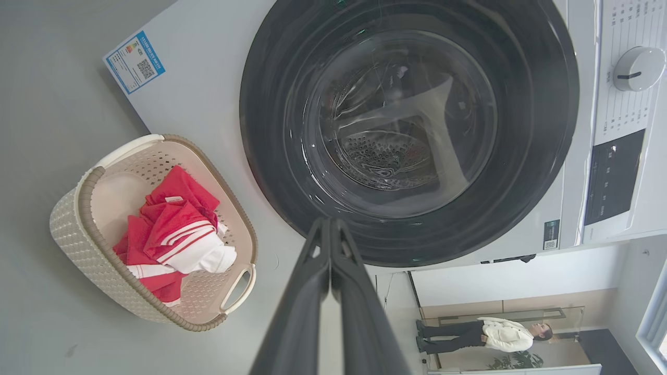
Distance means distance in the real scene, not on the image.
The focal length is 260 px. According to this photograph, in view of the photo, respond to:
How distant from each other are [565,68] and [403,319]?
2884 mm

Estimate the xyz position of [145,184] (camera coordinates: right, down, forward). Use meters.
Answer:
(-0.346, -0.033, 0.454)

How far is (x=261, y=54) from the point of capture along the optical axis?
346 millimetres

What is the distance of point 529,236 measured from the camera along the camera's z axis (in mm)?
437

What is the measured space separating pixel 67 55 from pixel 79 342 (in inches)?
18.28

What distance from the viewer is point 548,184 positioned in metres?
0.35

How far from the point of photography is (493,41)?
30.8 centimetres

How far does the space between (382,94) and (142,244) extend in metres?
0.43

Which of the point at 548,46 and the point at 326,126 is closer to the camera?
the point at 548,46

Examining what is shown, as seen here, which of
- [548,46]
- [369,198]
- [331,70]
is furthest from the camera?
[369,198]

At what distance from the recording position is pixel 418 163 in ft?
1.47

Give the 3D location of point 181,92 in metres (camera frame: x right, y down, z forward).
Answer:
(-0.266, -0.190, 0.429)

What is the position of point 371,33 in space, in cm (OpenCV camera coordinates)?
(5.0, -23.7, 34.8)

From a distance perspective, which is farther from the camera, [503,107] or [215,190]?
[215,190]

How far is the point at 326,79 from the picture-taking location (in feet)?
1.30

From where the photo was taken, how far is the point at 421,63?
37.0 centimetres

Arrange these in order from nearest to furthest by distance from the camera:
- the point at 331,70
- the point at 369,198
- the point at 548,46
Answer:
the point at 548,46, the point at 331,70, the point at 369,198

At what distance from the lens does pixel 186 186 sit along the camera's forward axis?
44.3 cm

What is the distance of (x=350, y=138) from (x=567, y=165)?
331 mm

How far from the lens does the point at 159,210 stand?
40.1 cm

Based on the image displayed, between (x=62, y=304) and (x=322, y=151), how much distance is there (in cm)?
45.1

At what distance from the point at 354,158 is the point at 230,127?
0.749 ft
